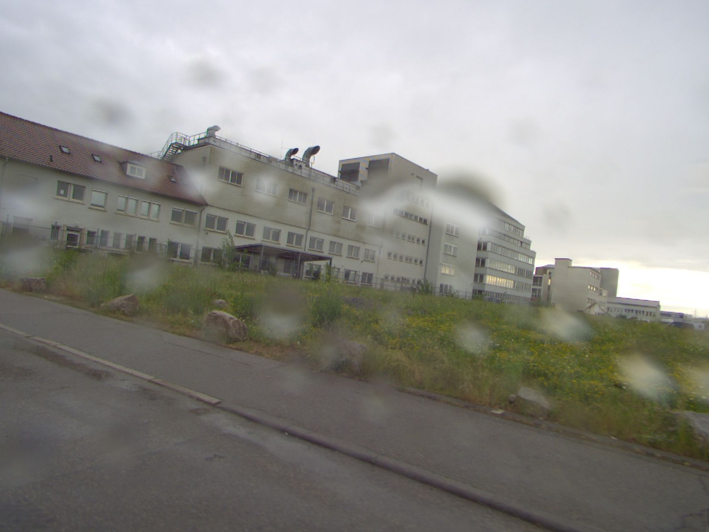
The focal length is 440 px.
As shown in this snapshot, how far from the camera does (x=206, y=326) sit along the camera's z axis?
8.53m

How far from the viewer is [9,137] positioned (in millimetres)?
32627

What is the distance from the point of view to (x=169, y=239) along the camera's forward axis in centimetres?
4056

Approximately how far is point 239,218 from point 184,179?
6569 mm

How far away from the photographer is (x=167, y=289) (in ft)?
45.6

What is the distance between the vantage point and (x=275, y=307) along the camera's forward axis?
12370 mm

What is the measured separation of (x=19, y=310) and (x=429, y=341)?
28.4 ft

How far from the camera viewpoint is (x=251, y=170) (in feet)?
153

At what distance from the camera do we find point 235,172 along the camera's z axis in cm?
4543

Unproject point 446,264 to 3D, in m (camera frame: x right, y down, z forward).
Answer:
(15.42, -0.29, 73.56)

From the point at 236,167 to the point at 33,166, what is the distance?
17593 millimetres

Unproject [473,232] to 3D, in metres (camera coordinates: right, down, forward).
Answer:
(21.62, -5.78, 79.96)

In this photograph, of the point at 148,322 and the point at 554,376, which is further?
the point at 148,322

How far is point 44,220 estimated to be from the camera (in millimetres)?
33178

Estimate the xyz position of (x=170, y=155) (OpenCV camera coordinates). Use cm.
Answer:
(-1995, -1155, 4753)

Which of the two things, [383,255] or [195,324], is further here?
[383,255]

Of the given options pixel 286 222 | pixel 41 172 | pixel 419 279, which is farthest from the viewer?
pixel 419 279

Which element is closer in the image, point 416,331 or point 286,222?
point 416,331

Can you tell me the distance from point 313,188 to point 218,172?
1294 cm

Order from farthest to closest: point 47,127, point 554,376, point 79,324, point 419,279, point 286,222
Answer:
point 419,279, point 286,222, point 47,127, point 79,324, point 554,376

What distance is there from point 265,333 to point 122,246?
111 feet

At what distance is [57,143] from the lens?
36.5 metres

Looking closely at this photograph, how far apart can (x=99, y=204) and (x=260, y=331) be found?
3359 cm
